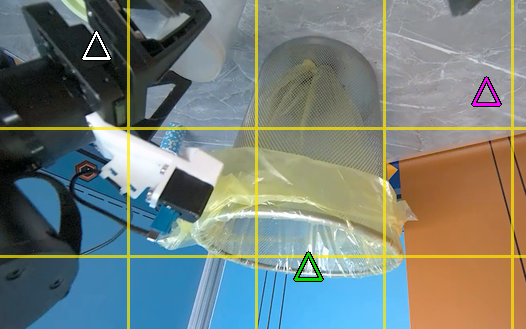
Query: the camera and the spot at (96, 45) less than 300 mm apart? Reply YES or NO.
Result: YES.
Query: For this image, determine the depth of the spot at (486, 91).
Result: About 403 mm.
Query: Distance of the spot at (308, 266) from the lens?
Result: About 465 mm.
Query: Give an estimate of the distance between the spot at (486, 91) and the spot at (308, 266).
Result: About 412 mm.
